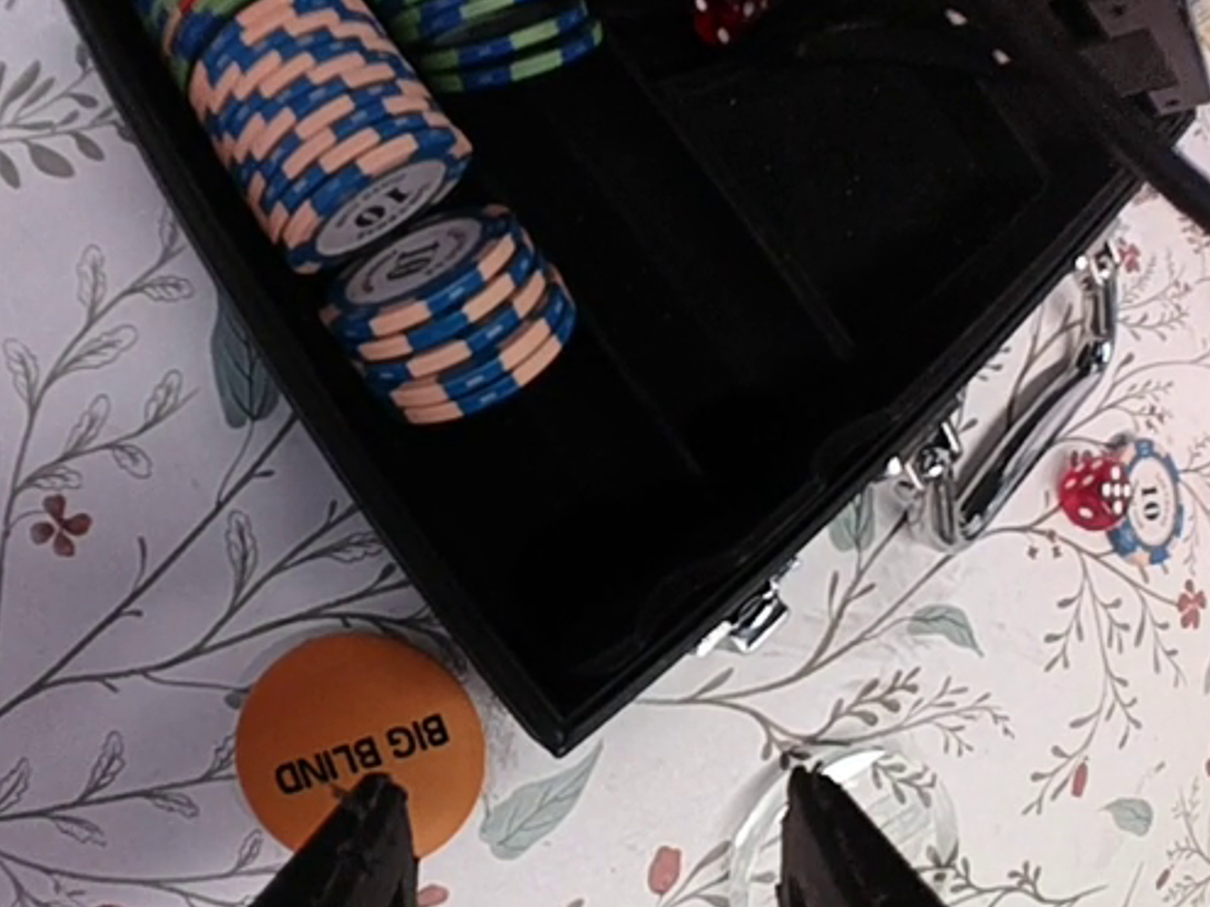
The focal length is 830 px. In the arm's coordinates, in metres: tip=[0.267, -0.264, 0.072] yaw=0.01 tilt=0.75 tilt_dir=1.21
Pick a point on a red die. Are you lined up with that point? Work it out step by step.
Red die: pixel (1091, 490)
Where the gripper would land if it went straight down: (496, 731)
Error right in the picture ≈ 0.166 m
Error up in the picture ≈ 0.050 m
Picture right, in the arm's axes = (cos(yaw), sin(yaw)) = (cos(0.01), sin(0.01)) = (1.000, 0.010)
Picture up, in the arm's axes = (-sin(yaw), cos(yaw)) = (-0.010, 1.000)
Move = error right * picture right + error up * picture up = 0.166 * (1.000, 0.010) + 0.050 * (-0.010, 1.000) = (0.166, 0.052) m
Target = tip + move = (0.267, -0.264) + (0.166, 0.052) = (0.433, -0.212) m
Distance to move = sqrt(0.166^2 + 0.052^2) = 0.174 m
Lined up (within 0.02 m)? 0.174 >= 0.02, so no
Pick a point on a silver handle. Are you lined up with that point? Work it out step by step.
Silver handle: pixel (1020, 431)
Where the gripper would land if it went straight down: (496, 731)
Error right in the picture ≈ 0.140 m
Error up in the picture ≈ 0.067 m
Picture right, in the arm's axes = (cos(yaw), sin(yaw)) = (cos(0.01), sin(0.01)) = (1.000, 0.010)
Picture up, in the arm's axes = (-sin(yaw), cos(yaw)) = (-0.010, 1.000)
Move = error right * picture right + error up * picture up = 0.140 * (1.000, 0.010) + 0.067 * (-0.010, 1.000) = (0.139, 0.068) m
Target = tip + move = (0.267, -0.264) + (0.139, 0.068) = (0.406, -0.196) m
Distance to move = sqrt(0.139^2 + 0.068^2) = 0.155 m
Lined up (within 0.02 m)? 0.155 >= 0.02, so no
